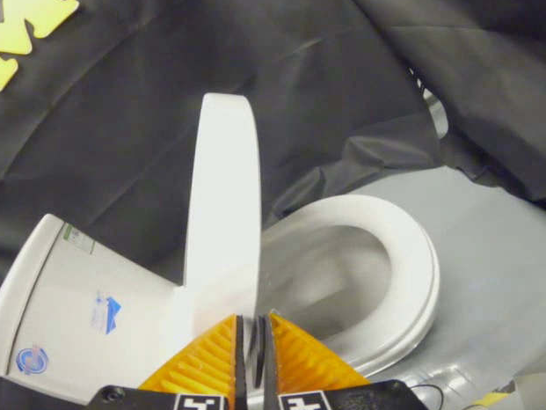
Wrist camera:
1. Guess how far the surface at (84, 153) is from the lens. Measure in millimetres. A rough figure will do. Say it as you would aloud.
seven hundred thirty-eight millimetres
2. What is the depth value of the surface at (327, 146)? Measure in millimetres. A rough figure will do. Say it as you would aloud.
one thousand twenty-nine millimetres
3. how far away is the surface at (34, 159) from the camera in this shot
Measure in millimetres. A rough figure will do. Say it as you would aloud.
six hundred fifty-eight millimetres
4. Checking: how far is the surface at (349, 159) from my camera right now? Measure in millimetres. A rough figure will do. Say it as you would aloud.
one thousand sixty-five millimetres
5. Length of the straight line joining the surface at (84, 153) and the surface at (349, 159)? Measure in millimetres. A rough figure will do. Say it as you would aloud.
nine hundred forty-eight millimetres
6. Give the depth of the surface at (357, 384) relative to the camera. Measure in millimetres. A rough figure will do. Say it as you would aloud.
seventy-five millimetres
